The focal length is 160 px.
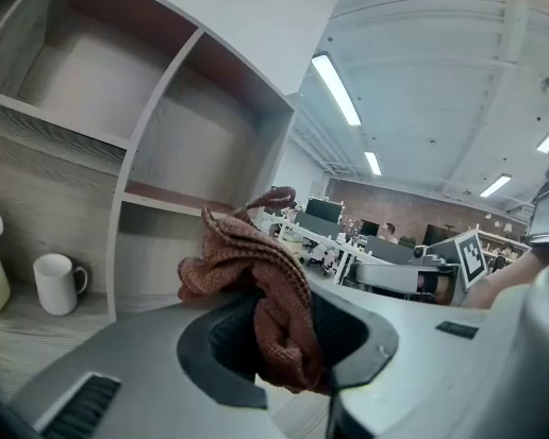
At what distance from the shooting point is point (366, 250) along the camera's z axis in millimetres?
1971

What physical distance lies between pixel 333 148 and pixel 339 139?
0.381 metres

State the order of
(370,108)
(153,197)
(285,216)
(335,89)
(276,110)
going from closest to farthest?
(153,197) < (276,110) < (335,89) < (370,108) < (285,216)

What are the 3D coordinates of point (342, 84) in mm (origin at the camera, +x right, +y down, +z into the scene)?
(718, -1450, 1283)

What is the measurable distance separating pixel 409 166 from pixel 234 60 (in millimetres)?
4447

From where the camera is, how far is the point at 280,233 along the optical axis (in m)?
2.969

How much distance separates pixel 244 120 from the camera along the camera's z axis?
383mm

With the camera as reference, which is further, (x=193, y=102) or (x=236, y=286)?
(x=193, y=102)

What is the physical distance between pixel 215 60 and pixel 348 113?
2.161m

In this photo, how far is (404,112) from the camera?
1624 millimetres

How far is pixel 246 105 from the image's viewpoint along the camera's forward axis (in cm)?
36.3

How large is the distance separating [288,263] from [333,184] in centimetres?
540.4

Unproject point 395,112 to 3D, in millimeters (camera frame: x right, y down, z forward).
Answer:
(1833, -1601, 1723)

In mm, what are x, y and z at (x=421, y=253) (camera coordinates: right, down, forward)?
(223, 59, 190)

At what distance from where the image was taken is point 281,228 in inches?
116.63

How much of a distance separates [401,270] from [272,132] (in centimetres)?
38.4

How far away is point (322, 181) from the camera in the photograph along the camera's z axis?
4.889 m

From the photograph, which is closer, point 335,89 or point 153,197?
point 153,197

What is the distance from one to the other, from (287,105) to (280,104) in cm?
1.9

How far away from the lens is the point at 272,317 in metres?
0.088

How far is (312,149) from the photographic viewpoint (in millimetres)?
3873

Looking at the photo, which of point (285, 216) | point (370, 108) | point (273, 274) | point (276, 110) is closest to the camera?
point (273, 274)

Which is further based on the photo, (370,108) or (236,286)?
(370,108)
